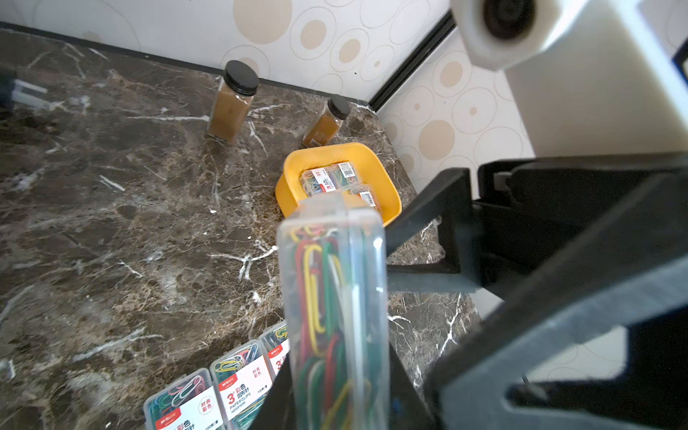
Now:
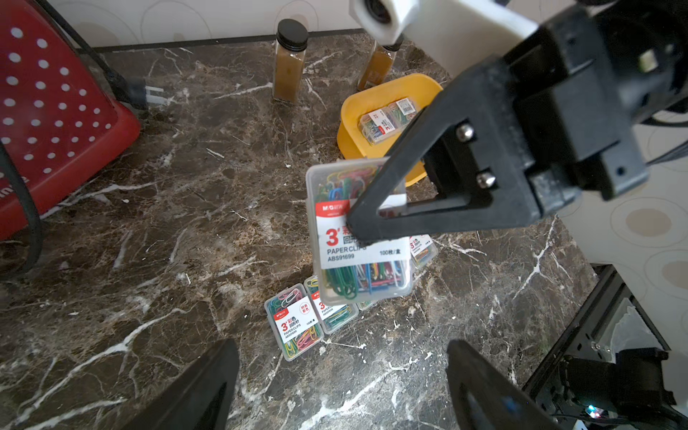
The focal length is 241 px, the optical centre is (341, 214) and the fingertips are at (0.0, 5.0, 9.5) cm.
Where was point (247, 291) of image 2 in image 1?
[120, 383]
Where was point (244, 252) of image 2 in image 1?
[128, 323]
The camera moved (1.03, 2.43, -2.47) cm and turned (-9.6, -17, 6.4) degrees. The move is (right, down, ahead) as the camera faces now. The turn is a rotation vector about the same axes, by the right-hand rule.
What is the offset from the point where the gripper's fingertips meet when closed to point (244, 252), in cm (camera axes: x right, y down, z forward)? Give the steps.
In image 1: (128, 323)
Lens distortion: small, but non-square pixels can throw off triangulation
Depth by eye: about 31.8 cm
Right of the camera: about -12.7 cm
Down from the camera: about 4.7 cm
From the fingertips = (right, down, depth) - fingertips = (-12.7, 4.7, 31.8) - (0.0, 5.0, 9.5) = (-12.7, -0.3, 22.3) cm
Between the fingers? no
